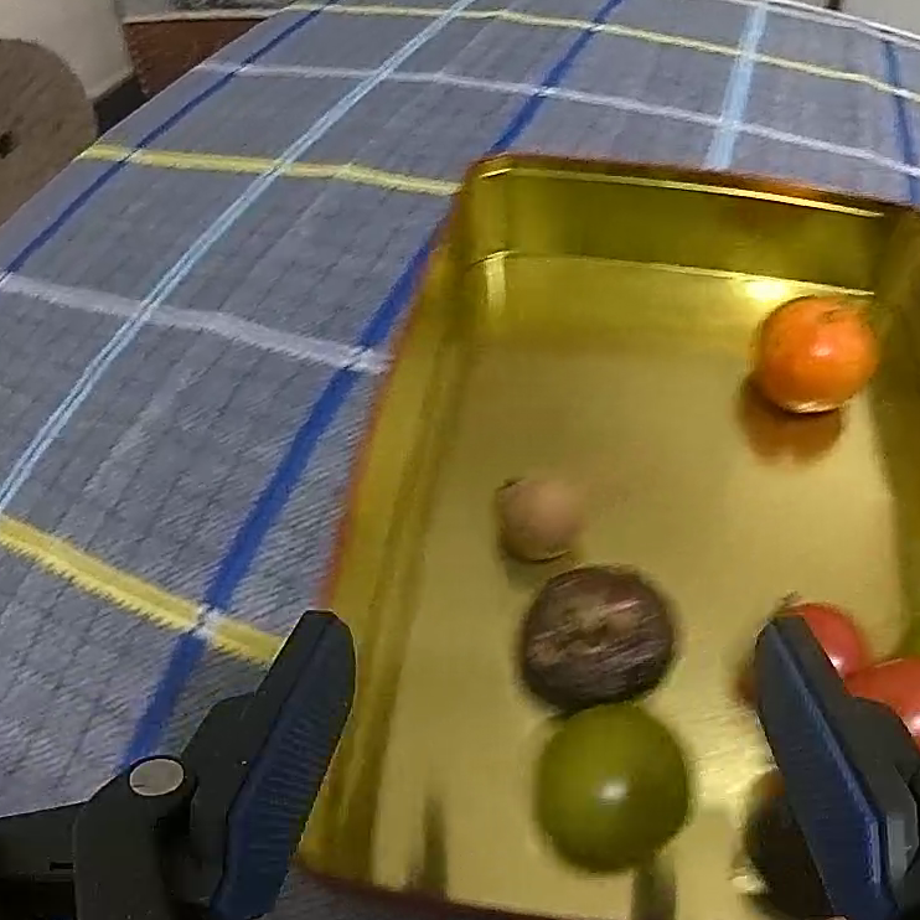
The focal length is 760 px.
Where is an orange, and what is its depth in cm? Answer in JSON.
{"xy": [818, 344], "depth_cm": 23.3}
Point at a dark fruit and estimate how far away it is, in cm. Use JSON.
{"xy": [598, 635], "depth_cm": 17.5}
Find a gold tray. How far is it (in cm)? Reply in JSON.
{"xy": [592, 305], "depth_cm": 28.3}
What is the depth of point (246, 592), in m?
0.208
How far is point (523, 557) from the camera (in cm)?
21.8
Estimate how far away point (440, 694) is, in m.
0.191
